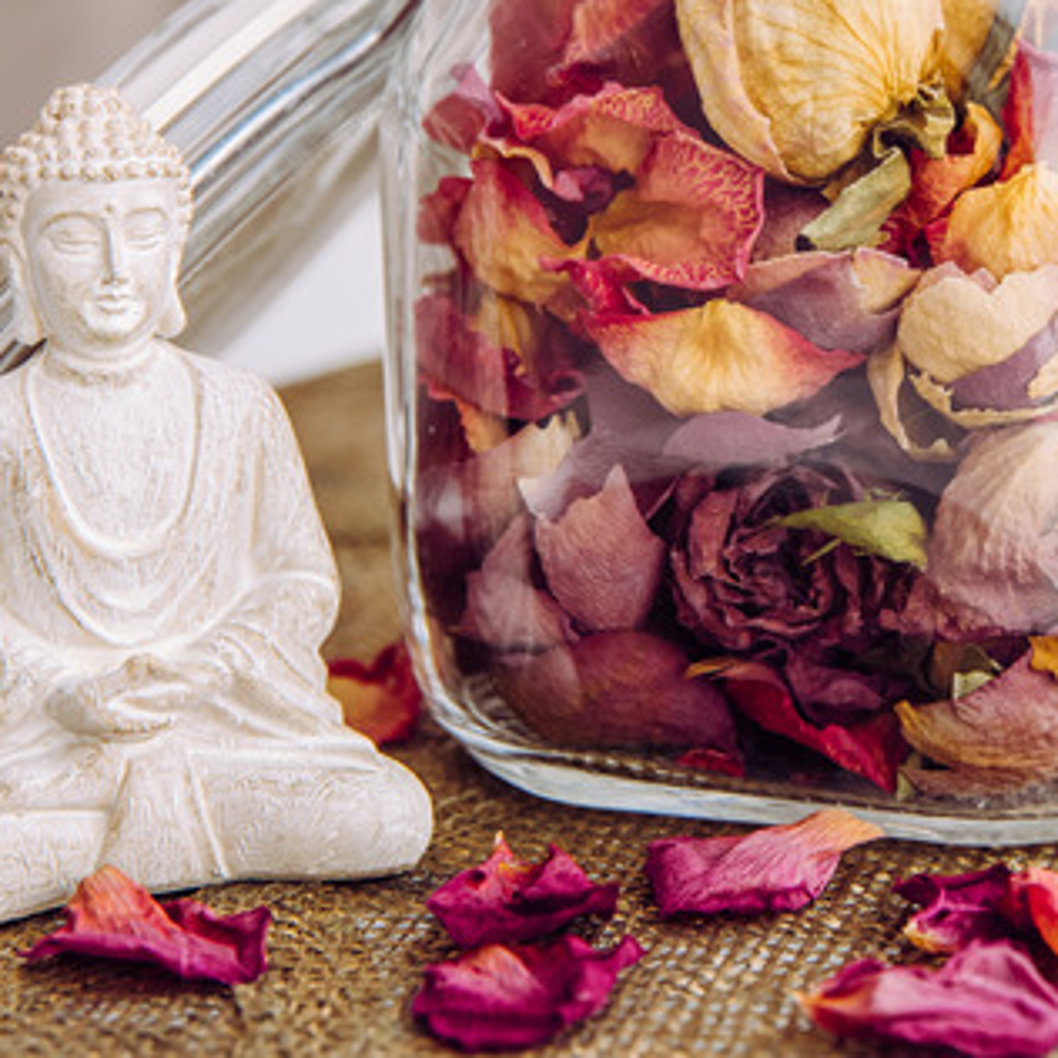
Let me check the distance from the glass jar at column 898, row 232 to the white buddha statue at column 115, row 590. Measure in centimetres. Around 9.4 cm, point to point.
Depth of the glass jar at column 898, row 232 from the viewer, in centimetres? Somewhere near 42.1 cm.
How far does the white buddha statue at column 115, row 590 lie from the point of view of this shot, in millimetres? It's 423 mm away.
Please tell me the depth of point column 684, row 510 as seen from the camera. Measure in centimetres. Roughly 42.8 cm.
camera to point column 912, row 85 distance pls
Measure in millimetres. It's about 420 mm away.
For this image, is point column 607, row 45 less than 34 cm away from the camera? nope
